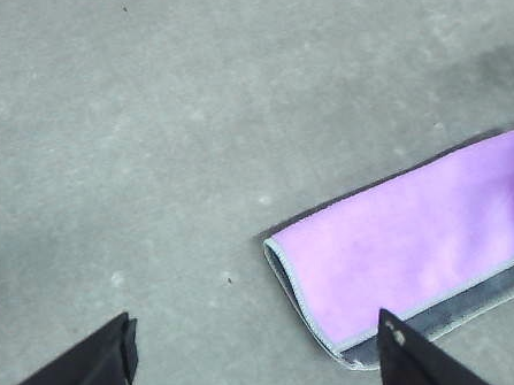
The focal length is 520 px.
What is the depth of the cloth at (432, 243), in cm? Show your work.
Physical size ≈ 12.6 cm
Edge pixels: (398, 173), (469, 319)
Apparent size = √((469 - 398)² + (319 - 173)²) = 162 px
Distance from the camera = focal length · physical size / apparent size = 520 · 12.6 / 162 = 40.4 cm
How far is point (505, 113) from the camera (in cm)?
48.5
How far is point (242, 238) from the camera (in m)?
0.40
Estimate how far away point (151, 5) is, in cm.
45.1
